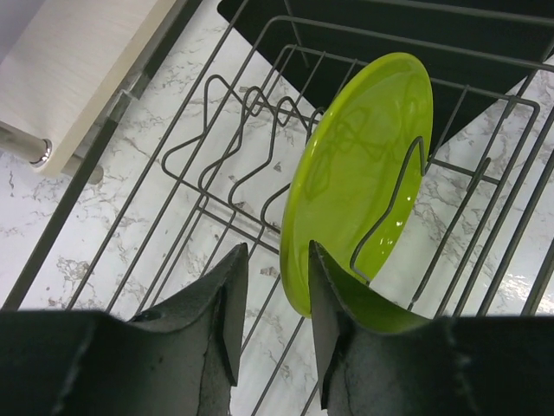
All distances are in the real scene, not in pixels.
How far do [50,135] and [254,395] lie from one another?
316mm

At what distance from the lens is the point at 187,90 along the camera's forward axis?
1.245 ft

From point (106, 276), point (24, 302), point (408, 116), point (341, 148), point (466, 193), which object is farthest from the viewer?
point (24, 302)

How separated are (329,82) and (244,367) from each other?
258mm

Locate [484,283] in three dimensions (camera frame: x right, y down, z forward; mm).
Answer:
(137, 50, 228)

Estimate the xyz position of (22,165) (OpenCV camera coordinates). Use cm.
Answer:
(-35.3, -6.0, 45.6)

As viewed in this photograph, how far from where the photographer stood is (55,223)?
0.748 feet

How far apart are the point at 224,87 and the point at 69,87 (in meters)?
0.16

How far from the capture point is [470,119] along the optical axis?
0.26 meters

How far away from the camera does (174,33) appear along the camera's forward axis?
24.2 centimetres

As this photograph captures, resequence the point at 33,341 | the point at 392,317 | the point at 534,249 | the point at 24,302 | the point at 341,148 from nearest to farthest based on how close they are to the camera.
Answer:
the point at 33,341, the point at 392,317, the point at 341,148, the point at 534,249, the point at 24,302

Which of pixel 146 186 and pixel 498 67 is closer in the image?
pixel 498 67

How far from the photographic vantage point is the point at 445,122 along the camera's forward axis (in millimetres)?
263

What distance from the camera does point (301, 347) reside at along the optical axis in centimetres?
25.9

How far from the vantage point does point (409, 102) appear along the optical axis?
187mm

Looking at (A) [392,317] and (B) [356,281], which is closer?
(A) [392,317]

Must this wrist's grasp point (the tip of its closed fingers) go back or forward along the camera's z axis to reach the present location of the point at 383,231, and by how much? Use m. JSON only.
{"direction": "forward", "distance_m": 0.078}

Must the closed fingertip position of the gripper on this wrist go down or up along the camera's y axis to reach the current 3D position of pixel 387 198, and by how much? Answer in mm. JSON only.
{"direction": "up", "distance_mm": 25}

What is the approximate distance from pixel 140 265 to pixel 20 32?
0.36 meters

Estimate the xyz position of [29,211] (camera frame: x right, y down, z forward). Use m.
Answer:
(-0.318, 0.002, 0.424)

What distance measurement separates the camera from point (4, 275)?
40.8cm

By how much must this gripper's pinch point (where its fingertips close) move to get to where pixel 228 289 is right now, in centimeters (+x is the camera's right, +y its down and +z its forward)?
(-1.3, 0.4, -5.4)

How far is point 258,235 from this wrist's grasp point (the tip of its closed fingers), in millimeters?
151

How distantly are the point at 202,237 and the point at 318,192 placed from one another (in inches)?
7.30

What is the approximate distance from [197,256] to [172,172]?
0.10m

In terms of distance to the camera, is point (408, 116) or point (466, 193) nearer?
point (408, 116)

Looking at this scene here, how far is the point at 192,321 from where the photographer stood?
0.07 m
